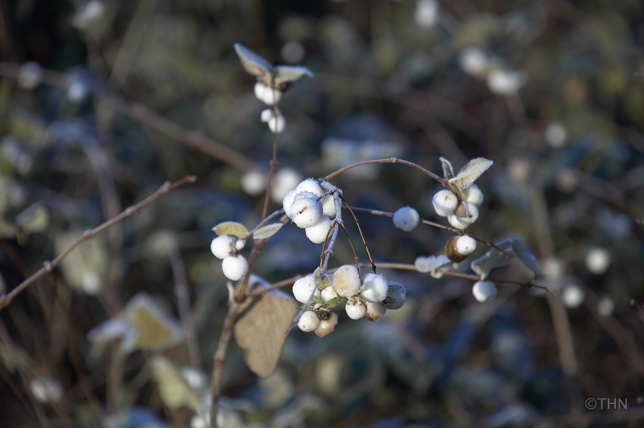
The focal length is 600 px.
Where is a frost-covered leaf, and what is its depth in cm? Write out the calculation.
Location: (264, 330)
Edge pixels: (254, 372), (274, 290)
Apparent size = √((274 − 254)² + (372 − 290)²) = 84 px
Physical size ≈ 3.9 cm
Depth = focal length × physical size / apparent size = 600 × 3.9 / 84 = 27.9 cm
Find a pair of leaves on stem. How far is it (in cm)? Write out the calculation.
Location: (268, 69)
Edge pixels: (235, 50), (312, 77)
Apparent size = √((312 − 235)² + (77 − 50)²) = 82 px
Physical size ≈ 3.7 cm
Depth = focal length × physical size / apparent size = 600 × 3.7 / 82 = 27.1 cm
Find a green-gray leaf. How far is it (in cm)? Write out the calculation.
Location: (471, 172)
Edge pixels: (454, 184), (488, 160)
Apparent size = √((488 − 454)² + (184 − 160)²) = 42 px
Physical size ≈ 1.6 cm
Depth = focal length × physical size / apparent size = 600 × 1.6 / 42 = 22.9 cm
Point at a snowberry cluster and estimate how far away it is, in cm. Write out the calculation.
Location: (351, 289)
Edge pixels: (298, 300), (405, 290)
Apparent size = √((405 − 298)² + (300 − 290)²) = 107 px
Physical size ≈ 3.9 cm
Depth = focal length × physical size / apparent size = 600 × 3.9 / 107 = 21.9 cm
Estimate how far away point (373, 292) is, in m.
0.21
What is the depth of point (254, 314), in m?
0.27
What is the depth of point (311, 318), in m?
0.22
